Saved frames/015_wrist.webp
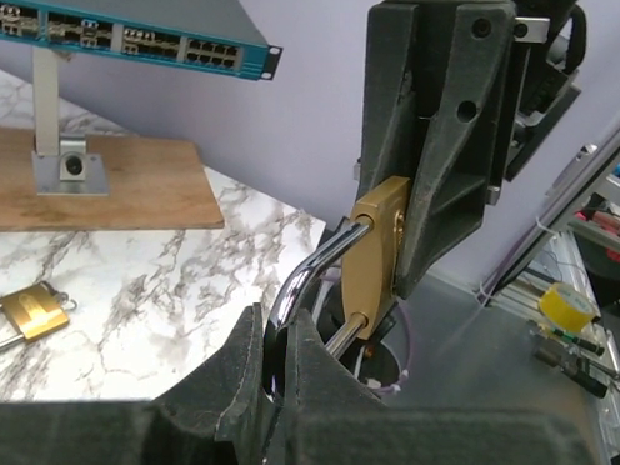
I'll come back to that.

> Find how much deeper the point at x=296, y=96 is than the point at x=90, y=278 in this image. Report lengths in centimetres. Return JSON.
{"result_cm": 19.3}
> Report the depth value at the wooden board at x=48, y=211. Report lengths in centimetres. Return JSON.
{"result_cm": 67.2}
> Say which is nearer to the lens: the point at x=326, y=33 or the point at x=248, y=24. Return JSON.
{"result": "point at x=248, y=24"}
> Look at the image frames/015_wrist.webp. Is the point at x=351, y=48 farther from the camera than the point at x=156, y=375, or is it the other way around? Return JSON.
{"result": "point at x=351, y=48"}
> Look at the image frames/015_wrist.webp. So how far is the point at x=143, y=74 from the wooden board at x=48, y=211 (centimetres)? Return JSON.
{"result_cm": 32.3}
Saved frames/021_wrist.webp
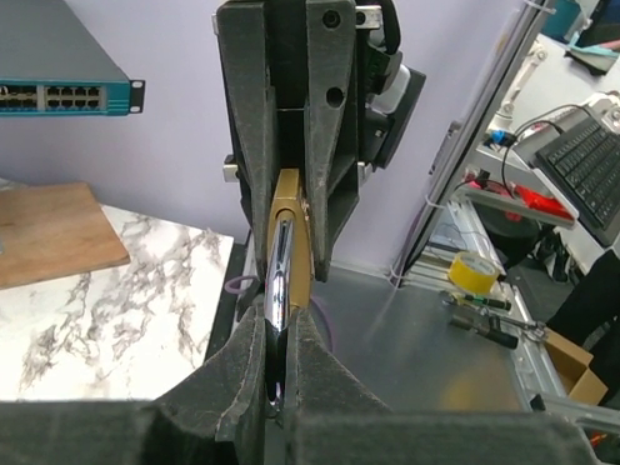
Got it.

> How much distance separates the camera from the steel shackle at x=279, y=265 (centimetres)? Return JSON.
{"result_cm": 15.2}
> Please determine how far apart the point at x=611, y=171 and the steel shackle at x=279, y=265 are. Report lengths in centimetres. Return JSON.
{"result_cm": 74.1}
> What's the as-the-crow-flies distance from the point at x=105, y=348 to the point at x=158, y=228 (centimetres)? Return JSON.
{"result_cm": 28.5}
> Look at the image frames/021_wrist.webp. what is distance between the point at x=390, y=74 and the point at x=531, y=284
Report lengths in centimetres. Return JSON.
{"result_cm": 259.9}
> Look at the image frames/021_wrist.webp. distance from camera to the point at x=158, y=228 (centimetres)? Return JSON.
{"result_cm": 88.1}
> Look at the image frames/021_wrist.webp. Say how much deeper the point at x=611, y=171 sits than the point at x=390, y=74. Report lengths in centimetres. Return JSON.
{"result_cm": 33.2}
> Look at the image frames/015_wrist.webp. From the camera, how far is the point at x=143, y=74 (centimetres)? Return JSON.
{"result_cm": 86.6}
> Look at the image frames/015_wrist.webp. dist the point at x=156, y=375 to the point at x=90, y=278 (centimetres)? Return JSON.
{"result_cm": 16.6}
